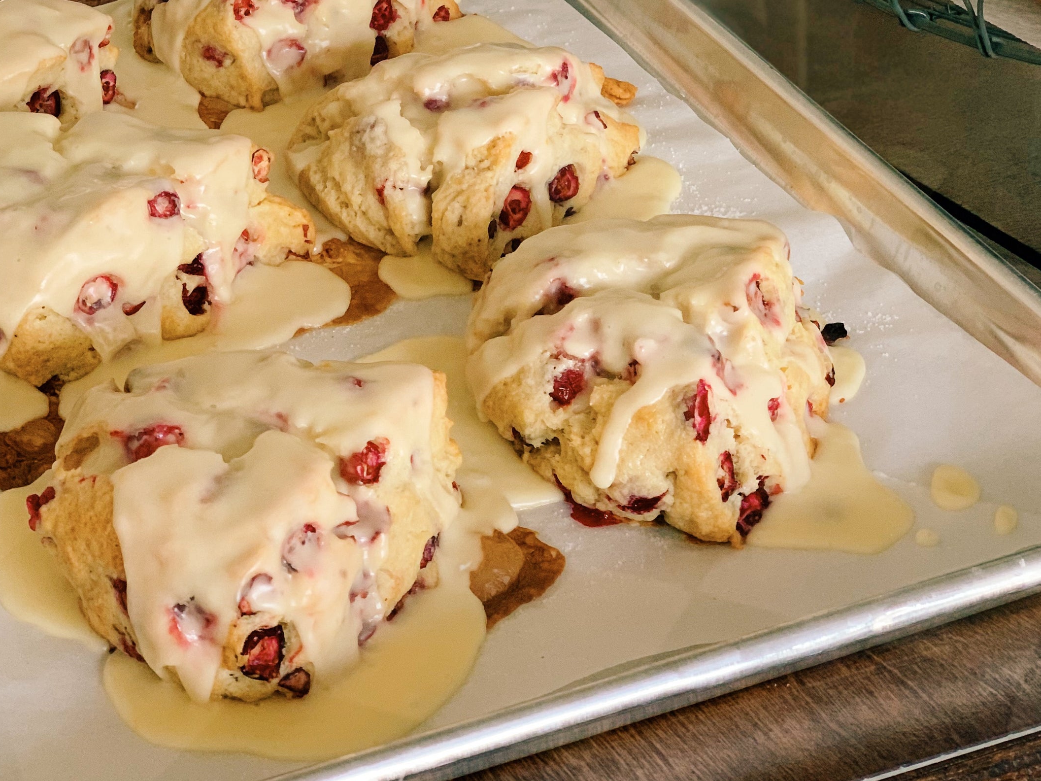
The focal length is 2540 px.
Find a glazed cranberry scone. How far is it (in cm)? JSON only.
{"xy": [249, 514], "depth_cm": 65.1}
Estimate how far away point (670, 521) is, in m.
0.69
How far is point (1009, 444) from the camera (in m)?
0.70
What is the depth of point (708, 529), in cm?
68.6
